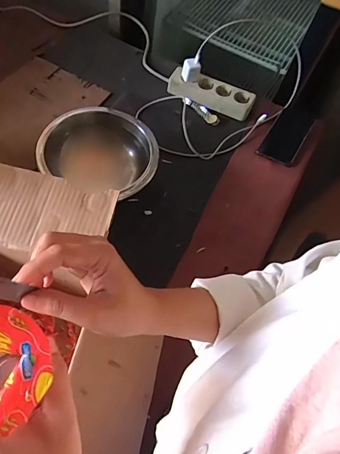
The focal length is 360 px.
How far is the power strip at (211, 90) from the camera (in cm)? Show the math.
Endpoints: (169, 78), (251, 109)
True size ≈ 20.5 cm
Apparent size = √((251 − 169)² + (109 − 78)²) = 88 px
Distance = focal length × true size ÷ apparent size = 360 × 20.5 ÷ 88 = 83.9 cm
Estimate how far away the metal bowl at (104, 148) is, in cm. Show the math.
Endpoints: (42, 131), (157, 169)
True size ≈ 23.4 cm
Apparent size = √((157 − 42)² + (169 − 131)²) = 121 px
Distance = focal length × true size ÷ apparent size = 360 × 23.4 ÷ 121 = 69.6 cm
